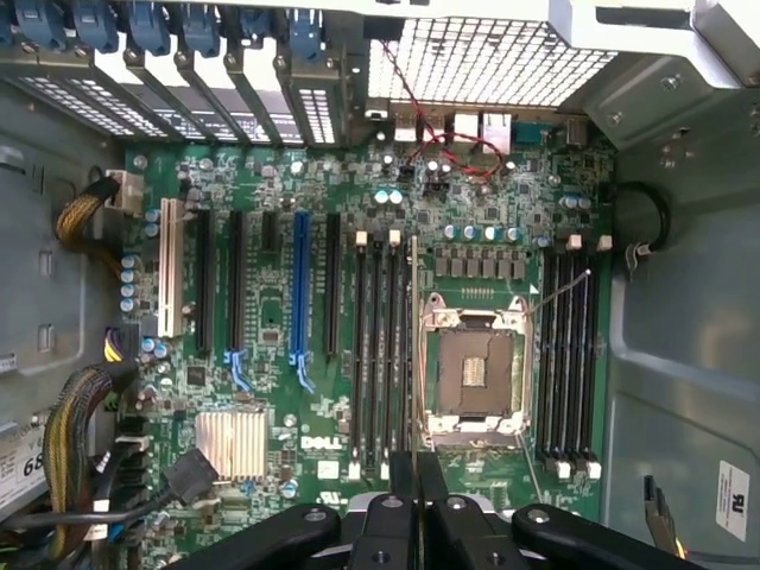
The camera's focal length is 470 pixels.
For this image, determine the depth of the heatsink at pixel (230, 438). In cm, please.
Approximately 30.2 centimeters.
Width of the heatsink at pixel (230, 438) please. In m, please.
Looks like 0.044 meters.
